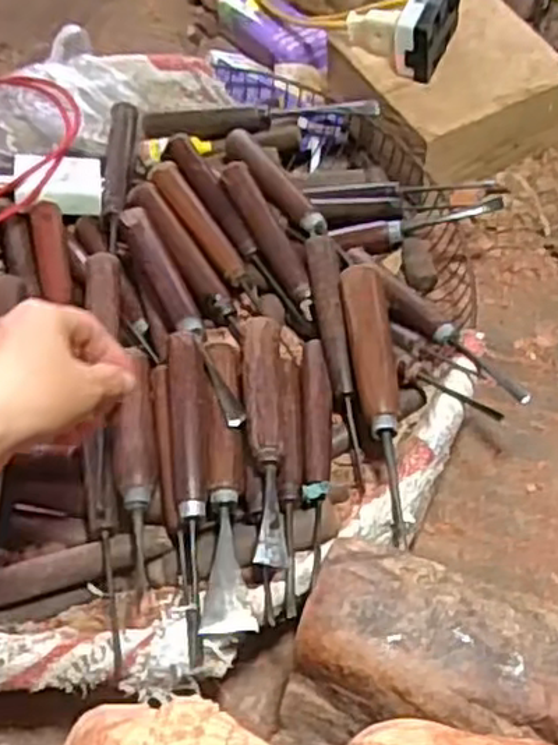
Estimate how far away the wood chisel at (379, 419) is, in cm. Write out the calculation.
Edge pixels: (358, 263), (401, 549)
True size ≈ 17.9 cm
Size in pixels = √((401 - 358)² + (549 - 263)²) = 289 px
Focal length ≈ 850 px
Distance from the camera = focal length · true size / size in pixels = 850 · 17.9 / 289 = 52.6 cm
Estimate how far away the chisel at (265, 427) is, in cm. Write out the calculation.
Edge pixels: (260, 316), (268, 567)
True size ≈ 15.1 cm
Size in pixels = √((268 - 260)² + (567 - 316)²) = 251 px
Distance from the camera = focal length · true size / size in pixels = 850 · 15.1 / 251 = 51.1 cm
